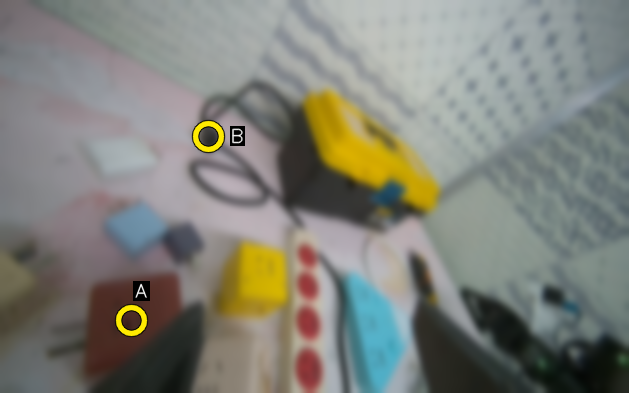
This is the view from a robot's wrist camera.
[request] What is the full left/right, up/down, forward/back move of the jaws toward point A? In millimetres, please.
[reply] left by 132, down by 65 and forward by 43
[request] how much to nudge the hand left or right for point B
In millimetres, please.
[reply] left by 169
